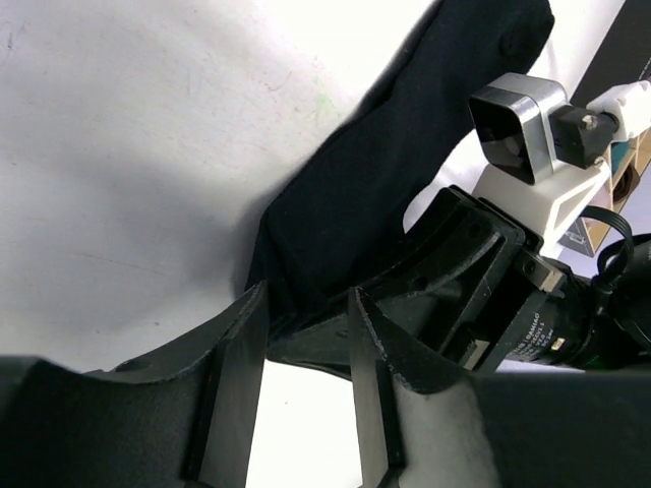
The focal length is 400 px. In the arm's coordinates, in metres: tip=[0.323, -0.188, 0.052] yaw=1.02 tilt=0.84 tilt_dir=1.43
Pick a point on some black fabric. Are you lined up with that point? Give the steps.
Black fabric: pixel (336, 219)
Going straight down, the gripper lands at: (241, 248)
Offset right in the picture ≈ 0.053 m
Offset up in the picture ≈ -0.003 m
Picture right, in the arm's axes = (cos(yaw), sin(yaw)) = (cos(1.02), sin(1.02)) = (0.523, 0.852)
Picture up, in the arm's axes = (-sin(yaw), cos(yaw)) = (-0.852, 0.523)
Move = offset right * picture right + offset up * picture up = 0.053 * (0.523, 0.852) + (-0.003) * (-0.852, 0.523) = (0.030, 0.044) m
Goal = tip + move = (0.323, -0.188) + (0.030, 0.044) = (0.353, -0.144) m
Length of the move = sqrt(0.030^2 + 0.044^2) = 0.053 m
Lined up (within 0.02 m)? 0.053 >= 0.02, so no
